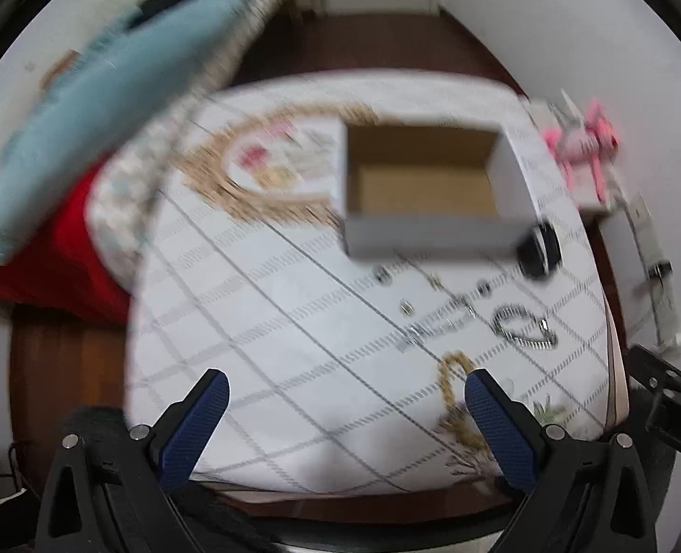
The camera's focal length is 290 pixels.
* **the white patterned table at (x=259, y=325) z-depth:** 26.3 cm
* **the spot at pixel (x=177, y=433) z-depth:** 6.6 cm
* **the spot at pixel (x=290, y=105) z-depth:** 37.7 cm
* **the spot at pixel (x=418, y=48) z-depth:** 117.4 cm
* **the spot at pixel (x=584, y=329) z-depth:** 22.7 cm
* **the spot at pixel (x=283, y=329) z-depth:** 26.1 cm
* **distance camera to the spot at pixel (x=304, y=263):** 28.2 cm
